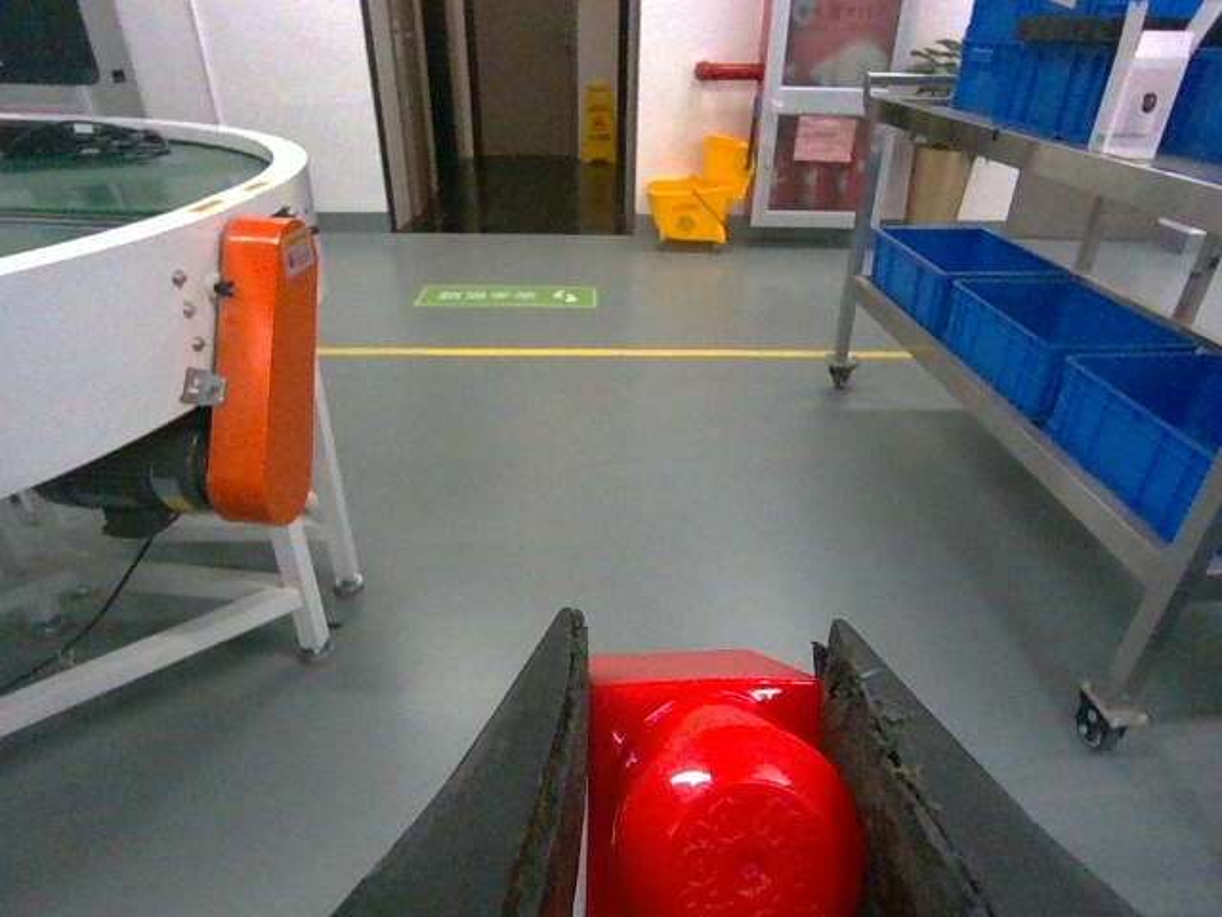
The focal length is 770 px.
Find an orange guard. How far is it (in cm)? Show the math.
Position in the image: (260, 457)
Endpoints: (257, 521), (274, 218)
Size in the image = sqrt((274 - 257)**2 + (521 - 218)**2) = 303 px
Actual size ~ 42.9 cm
Depth = focal length * actual size / size in the image = 770 * 42.9 / 303 = 109.0 cm
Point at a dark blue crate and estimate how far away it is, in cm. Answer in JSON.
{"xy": [1138, 419], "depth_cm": 125.9}
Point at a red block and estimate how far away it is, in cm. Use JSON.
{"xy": [722, 812], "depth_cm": 7.3}
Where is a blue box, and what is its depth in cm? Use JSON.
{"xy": [919, 258], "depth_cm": 200.8}
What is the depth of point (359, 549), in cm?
179.4
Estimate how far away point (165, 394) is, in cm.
100.4
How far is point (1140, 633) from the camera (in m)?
1.212
